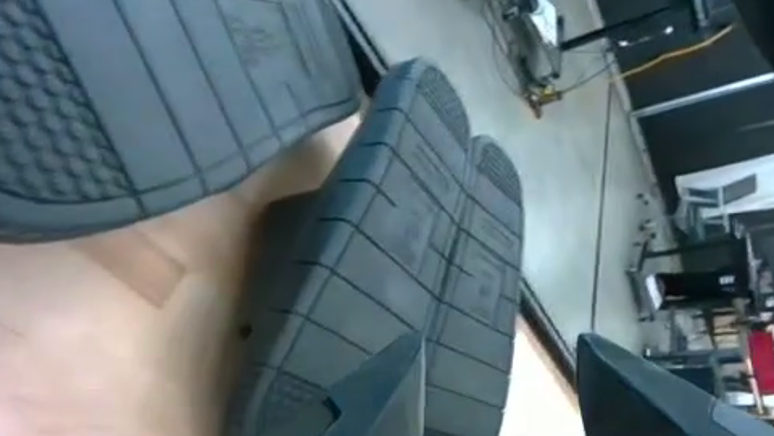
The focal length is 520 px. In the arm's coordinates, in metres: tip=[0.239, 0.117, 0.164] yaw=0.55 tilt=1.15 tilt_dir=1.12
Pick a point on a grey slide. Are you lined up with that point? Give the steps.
Grey slide: at (397, 260)
Going straight down, the gripper lands at: (75, 353)
Gap right in the image ~ 0.114 m
Gap up in the image ~ 0.046 m
Image right, in the arm's axes = (cos(yaw), sin(yaw)) = (cos(0.55), sin(0.55)) = (0.853, 0.523)
Image up, in the arm's axes = (-sin(yaw), cos(yaw)) = (-0.523, 0.853)
Move = gap right * image right + gap up * image up = 0.114 * (0.853, 0.523) + 0.046 * (-0.523, 0.853) = (0.073, 0.099) m
Goal = tip + move = (0.239, 0.117) + (0.073, 0.099) = (0.312, 0.216) m
Distance to move = sqrt(0.073**2 + 0.099**2) = 0.123 m
Lined up (within 0.02 m)? 0.123 >= 0.02, so no
